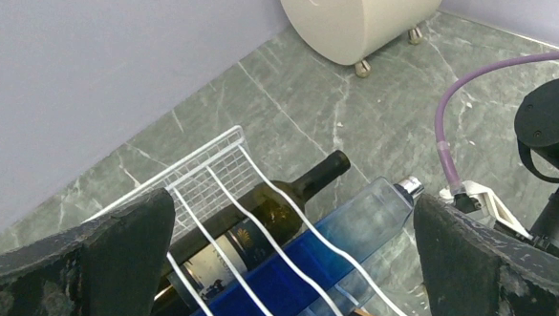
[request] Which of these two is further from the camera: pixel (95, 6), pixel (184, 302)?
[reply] pixel (95, 6)
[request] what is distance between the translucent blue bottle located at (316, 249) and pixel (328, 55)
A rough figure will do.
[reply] 39 cm
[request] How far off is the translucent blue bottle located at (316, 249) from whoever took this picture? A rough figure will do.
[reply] 41 cm
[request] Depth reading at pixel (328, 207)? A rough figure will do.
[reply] 53 cm
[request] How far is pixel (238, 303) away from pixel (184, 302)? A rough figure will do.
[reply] 6 cm
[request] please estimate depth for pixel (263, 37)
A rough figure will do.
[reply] 78 cm
